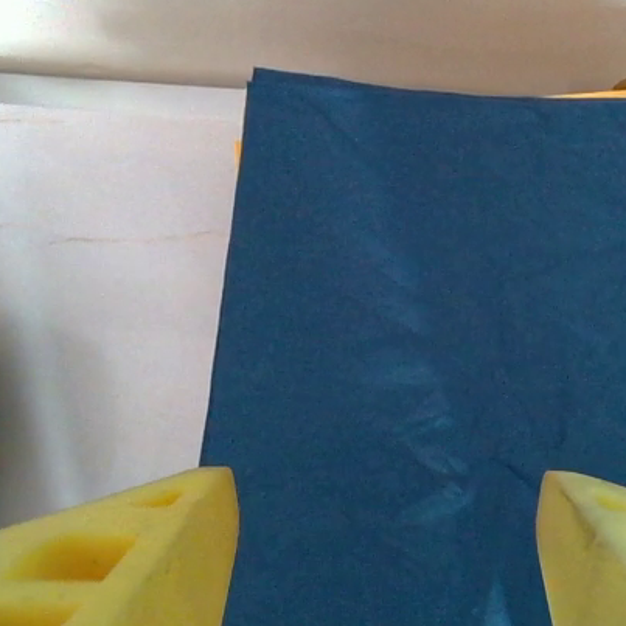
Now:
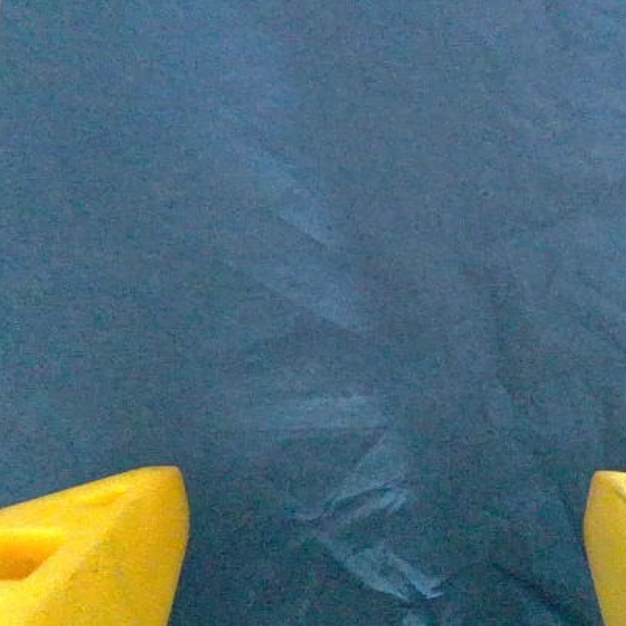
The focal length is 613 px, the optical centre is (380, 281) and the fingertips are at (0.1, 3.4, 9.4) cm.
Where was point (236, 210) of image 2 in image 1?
[357, 268]
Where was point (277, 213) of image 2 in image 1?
[380, 270]
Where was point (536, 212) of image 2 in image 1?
[523, 268]
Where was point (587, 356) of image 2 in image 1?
[554, 348]
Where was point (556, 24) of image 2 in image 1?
[538, 159]
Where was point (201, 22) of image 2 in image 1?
[339, 167]
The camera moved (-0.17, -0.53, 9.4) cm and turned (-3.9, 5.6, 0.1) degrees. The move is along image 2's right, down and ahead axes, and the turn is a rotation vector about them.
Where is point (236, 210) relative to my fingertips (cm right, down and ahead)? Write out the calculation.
Same point in image 1: (357, 268)
Lens distortion: small
Corrected for the turn = (357, 268) rotated by (3.9, -5.6, -0.1) degrees = (296, 226)
Parallax in x = 296 − 236 = 60 px
Pixels from centre = 296 − 380 = -84 px
Depth = (focal length × move right − pixels from centre × move ahead) ÷ parallax = (613 × (-0.17) − (-84) × 9.4) ÷ 60 = (-104.21 − (-789.6)) ÷ 60 = 685.39 ÷ 60 = 11.4 cm
Right of the camera = (x − centre x) × depth ÷ focal length = (236 − 380) × 11.4 ÷ 613 = -2.7 cm
Down from the camera = (y − centre y) × depth ÷ focal length = (210 − 281) × 11.4 ÷ 613 = -1.3 cm
Offset = (right, down, depth) − fingertips = (-2.7, -1.3, 11.4) − (0.1, 3.4, 9.4) = (-2.8, -4.7, 2.0) cm
If I closed now, would that point be between the fingertips? no
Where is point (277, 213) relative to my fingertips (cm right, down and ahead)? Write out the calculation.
Same point in image 1: (380, 270)
Lens distortion: small
Corrected for the turn = (380, 270) rotated by (3.9, -5.6, -0.1) degrees = (320, 228)
Parallax in x = 320 − 277 = 43 px
Pixels from centre = 320 − 380 = -60 px
Depth = (focal length × move right − pixels from centre × move ahead) ÷ parallax = (613 × (-0.17) − (-60) × 9.4) ÷ 43 = (-104.21 − (-564)) ÷ 43 = 459.79 ÷ 43 = 10.7 cm
Right of the camera = (x − centre x) × depth ÷ focal length = (277 − 380) × 10.7 ÷ 613 = -1.8 cm
Down from the camera = (y − centre y) × depth ÷ focal length = (213 − 281) × 10.7 ÷ 613 = -1.2 cm
Offset = (right, down, depth) − fingertips = (-1.8, -1.2, 10.7) − (0.1, 3.4, 9.4) = (-1.9, -4.6, 1.3) cm
If I closed now, would that point be between the fingertips? no
